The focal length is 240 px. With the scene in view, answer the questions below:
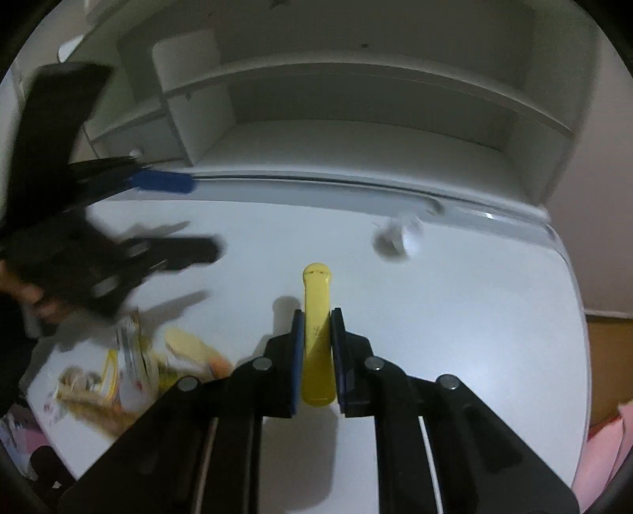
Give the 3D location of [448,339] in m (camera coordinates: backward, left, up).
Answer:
(-0.147, -0.093, -0.056)

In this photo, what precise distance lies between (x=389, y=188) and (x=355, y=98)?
0.181m

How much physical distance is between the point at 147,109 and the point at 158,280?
259 millimetres

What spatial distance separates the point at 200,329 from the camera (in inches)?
6.48

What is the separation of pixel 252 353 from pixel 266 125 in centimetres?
34.8

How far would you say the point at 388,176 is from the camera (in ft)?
0.807

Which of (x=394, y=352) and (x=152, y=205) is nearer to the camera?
(x=394, y=352)

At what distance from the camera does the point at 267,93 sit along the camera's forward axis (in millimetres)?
319

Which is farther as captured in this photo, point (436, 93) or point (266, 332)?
point (436, 93)

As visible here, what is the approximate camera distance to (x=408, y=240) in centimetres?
19.9

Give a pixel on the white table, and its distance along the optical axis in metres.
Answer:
(475, 316), 0.153 metres

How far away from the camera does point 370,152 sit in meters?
0.279

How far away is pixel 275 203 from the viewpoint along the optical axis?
237mm

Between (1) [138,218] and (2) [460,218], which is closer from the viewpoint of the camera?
(2) [460,218]

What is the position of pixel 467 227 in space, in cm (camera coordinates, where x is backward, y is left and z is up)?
(-20.3, -14.7, 3.2)

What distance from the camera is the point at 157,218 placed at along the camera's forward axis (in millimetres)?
243

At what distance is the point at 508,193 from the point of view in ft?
0.752

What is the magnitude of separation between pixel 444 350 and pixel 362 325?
0.205ft
